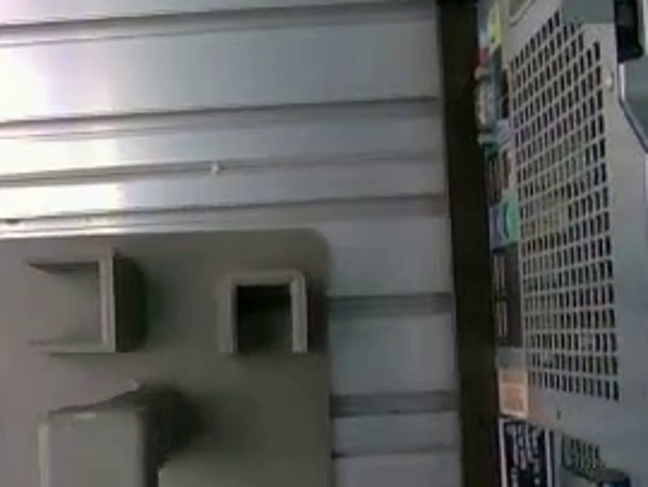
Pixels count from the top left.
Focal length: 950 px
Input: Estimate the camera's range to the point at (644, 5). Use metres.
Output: It's roughly 0.244 metres from the lens.
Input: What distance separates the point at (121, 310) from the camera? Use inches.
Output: Around 13.7 inches.
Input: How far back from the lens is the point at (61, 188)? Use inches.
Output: 15.2 inches.
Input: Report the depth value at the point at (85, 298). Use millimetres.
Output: 375 millimetres, roughly.
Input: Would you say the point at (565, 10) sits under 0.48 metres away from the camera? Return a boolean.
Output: True
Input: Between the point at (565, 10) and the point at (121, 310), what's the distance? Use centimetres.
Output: Somewhere around 18.8 centimetres.
